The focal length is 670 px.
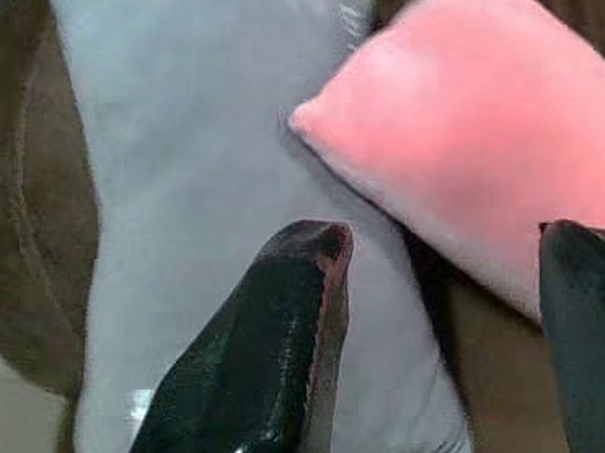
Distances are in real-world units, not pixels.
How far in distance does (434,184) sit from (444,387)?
0.142m

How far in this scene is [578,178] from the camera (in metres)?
0.435

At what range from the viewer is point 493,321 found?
1.818 feet

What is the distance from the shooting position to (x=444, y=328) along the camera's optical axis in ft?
1.827

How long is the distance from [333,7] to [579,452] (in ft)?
1.550

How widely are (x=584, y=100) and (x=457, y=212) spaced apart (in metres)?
0.124

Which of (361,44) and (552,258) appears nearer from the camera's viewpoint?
(552,258)

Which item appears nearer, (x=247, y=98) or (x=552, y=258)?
(x=552, y=258)

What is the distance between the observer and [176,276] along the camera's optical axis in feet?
1.375

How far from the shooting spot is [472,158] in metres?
0.442

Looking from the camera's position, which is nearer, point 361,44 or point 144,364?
point 144,364

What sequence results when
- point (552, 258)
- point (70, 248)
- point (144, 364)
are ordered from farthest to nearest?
point (70, 248)
point (144, 364)
point (552, 258)

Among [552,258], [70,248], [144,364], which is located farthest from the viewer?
[70,248]

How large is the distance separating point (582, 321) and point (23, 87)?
516 mm

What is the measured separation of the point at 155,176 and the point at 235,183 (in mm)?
52

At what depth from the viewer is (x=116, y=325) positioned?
0.423 metres

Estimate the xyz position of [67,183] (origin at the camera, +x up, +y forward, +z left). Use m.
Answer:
(0.032, 0.502, 0.167)

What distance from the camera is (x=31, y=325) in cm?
52.4

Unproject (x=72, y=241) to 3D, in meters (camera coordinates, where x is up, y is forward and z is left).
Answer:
(-0.010, 0.503, 0.163)

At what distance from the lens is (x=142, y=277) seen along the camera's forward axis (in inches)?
16.76

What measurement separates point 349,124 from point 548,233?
1.175 ft

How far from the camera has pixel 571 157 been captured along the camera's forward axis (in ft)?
1.434

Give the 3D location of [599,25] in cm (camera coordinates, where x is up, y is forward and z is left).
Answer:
(18.8, 57.9, -27.6)
